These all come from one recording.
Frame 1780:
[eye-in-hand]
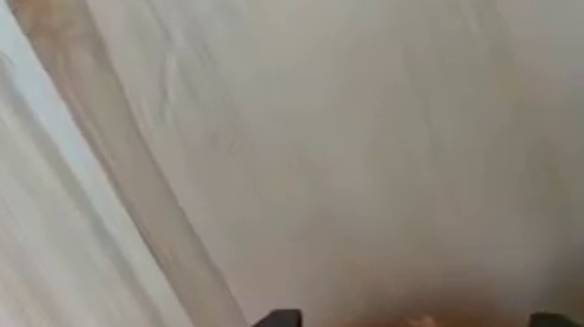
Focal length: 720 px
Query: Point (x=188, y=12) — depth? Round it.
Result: 15 cm.
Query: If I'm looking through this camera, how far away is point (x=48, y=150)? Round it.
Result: 17 cm.
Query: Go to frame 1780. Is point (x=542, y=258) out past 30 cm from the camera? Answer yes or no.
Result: No.
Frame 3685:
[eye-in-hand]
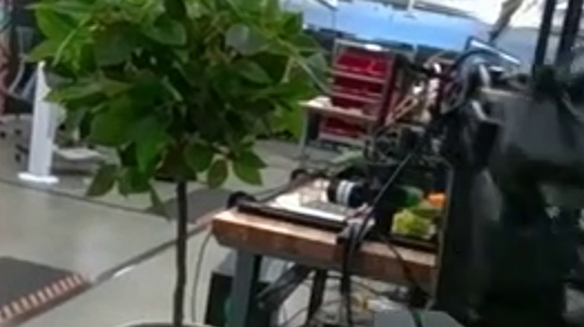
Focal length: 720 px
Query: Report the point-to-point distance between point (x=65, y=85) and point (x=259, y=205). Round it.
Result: 144 cm.
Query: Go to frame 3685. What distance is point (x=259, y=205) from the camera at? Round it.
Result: 201 cm.
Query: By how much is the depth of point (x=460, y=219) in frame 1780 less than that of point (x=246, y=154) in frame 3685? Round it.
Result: 42 cm.
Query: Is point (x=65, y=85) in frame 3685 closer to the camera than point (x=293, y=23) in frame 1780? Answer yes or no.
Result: No.
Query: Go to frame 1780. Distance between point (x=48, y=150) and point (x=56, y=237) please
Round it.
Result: 2 cm.
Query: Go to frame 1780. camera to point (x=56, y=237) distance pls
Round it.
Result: 17 cm.
